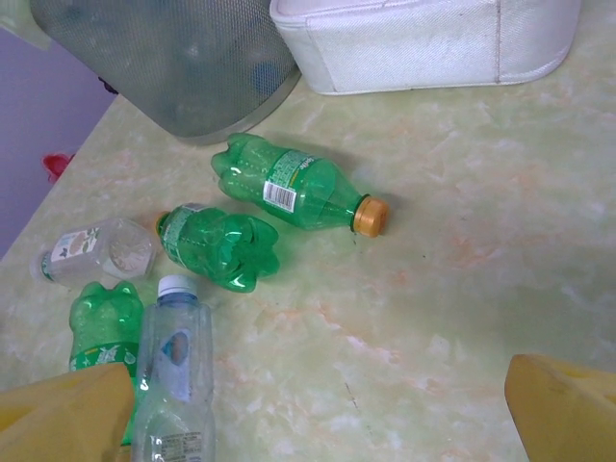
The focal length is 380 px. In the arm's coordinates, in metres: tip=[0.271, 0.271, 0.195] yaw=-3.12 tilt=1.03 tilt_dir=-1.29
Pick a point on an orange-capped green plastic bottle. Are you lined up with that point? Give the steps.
Orange-capped green plastic bottle: at (302, 188)
Where the gripper would land, going straight down: (432, 422)
Error right in the image ≈ -0.060 m
Error up in the image ≈ 0.161 m
Image right, in the arm's axes = (cos(yaw), sin(yaw)) = (cos(-3.12), sin(-3.12)) = (-1.000, -0.022)
Image up, in the arm's axes = (-sin(yaw), cos(yaw)) = (0.022, -1.000)
Move = error right * image right + error up * image up = -0.060 * (-1.000, -0.022) + 0.161 * (0.022, -1.000) = (0.064, -0.160) m
Target = tip + move = (0.271, 0.271) + (0.064, -0.160) = (0.335, 0.111) m
Length of the move = sqrt(0.064^2 + (-0.160)^2) = 0.172 m
Lined up (within 0.02 m)? 0.172 >= 0.02, so no
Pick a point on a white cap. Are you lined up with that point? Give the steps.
White cap: at (174, 283)
Where the gripper would land, going straight down: (432, 422)
Error right in the image ≈ -0.189 m
Error up in the image ≈ 0.112 m
Image right, in the arm's axes = (cos(yaw), sin(yaw)) = (cos(-3.12), sin(-3.12)) = (-1.000, -0.022)
Image up, in the arm's axes = (-sin(yaw), cos(yaw)) = (0.022, -1.000)
Move = error right * image right + error up * image up = -0.189 * (-1.000, -0.022) + 0.112 * (0.022, -1.000) = (0.191, -0.108) m
Target = tip + move = (0.271, 0.271) + (0.191, -0.108) = (0.462, 0.163) m
Length of the move = sqrt(0.191^2 + (-0.108)^2) = 0.219 m
Lined up (within 0.02 m)? 0.219 >= 0.02, so no
